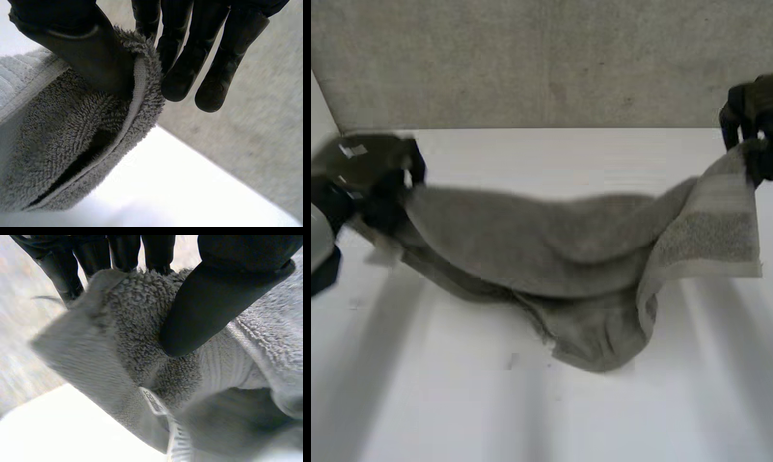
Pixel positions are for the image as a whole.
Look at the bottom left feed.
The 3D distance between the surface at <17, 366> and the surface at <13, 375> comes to 3.5 centimetres.
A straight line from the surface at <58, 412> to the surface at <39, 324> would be 29.4 centimetres long.
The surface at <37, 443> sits 44.7 centimetres from the camera.
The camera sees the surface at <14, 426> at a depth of 54.9 centimetres.
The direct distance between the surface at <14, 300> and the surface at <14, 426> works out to 38.6 centimetres.
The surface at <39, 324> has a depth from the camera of 61.5 centimetres.
